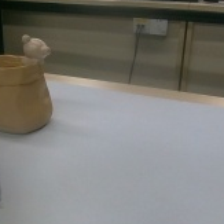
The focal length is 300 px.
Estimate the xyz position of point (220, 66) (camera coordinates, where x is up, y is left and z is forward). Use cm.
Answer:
(22.0, -53.1, 145.8)

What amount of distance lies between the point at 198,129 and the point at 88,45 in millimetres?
1349

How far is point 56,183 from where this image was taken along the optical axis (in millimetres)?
264

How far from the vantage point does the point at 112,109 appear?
0.415 meters

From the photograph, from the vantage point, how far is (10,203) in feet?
0.786

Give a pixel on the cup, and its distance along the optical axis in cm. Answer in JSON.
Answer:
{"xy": [12, 92], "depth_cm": 32.8}

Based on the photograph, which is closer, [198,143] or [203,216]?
[203,216]

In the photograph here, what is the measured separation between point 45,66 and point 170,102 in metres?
1.448

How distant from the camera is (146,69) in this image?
5.148 feet

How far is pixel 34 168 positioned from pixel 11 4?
5.232 ft

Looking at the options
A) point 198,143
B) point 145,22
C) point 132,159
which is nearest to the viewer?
point 132,159

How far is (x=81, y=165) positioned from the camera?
0.952ft

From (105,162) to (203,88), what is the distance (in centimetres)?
133.3

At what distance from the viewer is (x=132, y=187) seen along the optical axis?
25.9 cm

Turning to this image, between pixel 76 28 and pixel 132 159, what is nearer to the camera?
pixel 132 159

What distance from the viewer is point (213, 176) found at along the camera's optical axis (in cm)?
27.3

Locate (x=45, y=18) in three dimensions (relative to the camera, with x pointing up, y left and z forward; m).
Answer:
(0.512, 0.361, 1.663)

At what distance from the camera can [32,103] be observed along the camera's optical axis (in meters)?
0.340
